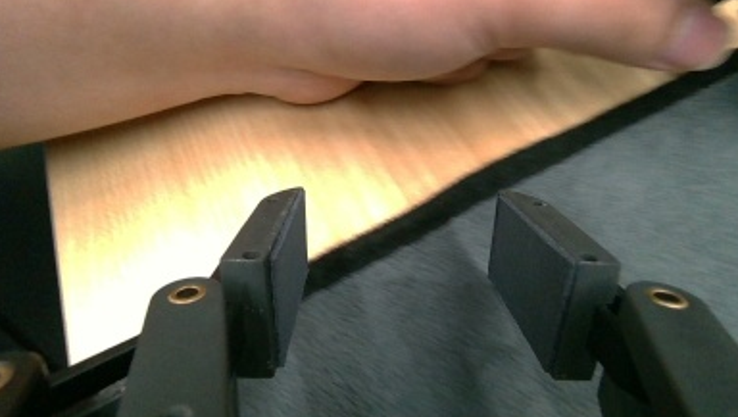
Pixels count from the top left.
Quick one: depth of the point at (466, 356)? (in centimeters)
11.3 cm
Next: the point at (414, 406) or the point at (531, 162), which is closer to the camera?
the point at (414, 406)
Would you say the point at (565, 312) sits under 5 cm away from the camera? Answer yes or no.
no
Please report the distance between the lens and the point at (208, 135). (in centimeters)
14.7 cm
Depth estimate for the point at (173, 139), please. (in centimeters)
14.6 cm
Checking: how far is the point at (344, 79) from my camera right now? (in centimeters)
14.4 cm
Taking depth into account, what's the distance between the point at (466, 356) and the point at (173, 139)? (in centimeters)
11.9 cm
